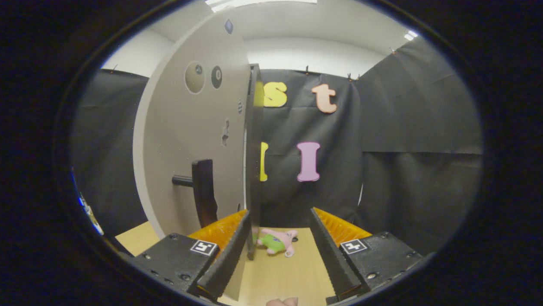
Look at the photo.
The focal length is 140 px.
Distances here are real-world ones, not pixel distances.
what is distance between the spot at pixel (347, 198) and the spot at pixel (382, 140)
Round it. Answer: about 21 in
The spot at pixel (249, 80) closer than 10 in to the lens? Reply YES or NO. Answer: NO
Which has more distance from the camera: the spot at pixel (325, 90) or the spot at pixel (382, 140)? Answer: the spot at pixel (325, 90)
Camera-to-spot at pixel (283, 98) range? Round it. Answer: about 37 in
